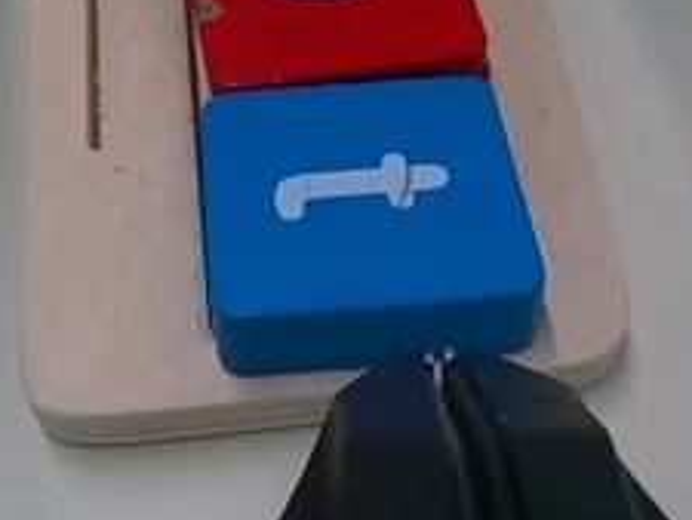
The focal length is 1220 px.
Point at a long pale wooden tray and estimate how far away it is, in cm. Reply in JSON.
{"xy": [121, 364], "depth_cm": 12.4}
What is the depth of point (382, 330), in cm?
11.8
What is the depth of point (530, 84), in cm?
14.2
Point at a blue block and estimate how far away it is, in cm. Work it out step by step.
Location: (367, 204)
Edges: (207, 237), (526, 208)
Size in the image = sqrt((526 - 207)^2 + (237 - 208)^2) = 320 px
Real size: about 3.2 cm
Distance = focal length * real size / size in the image = 1220 * 3.2 / 320 = 12.2 cm
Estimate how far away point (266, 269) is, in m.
0.12
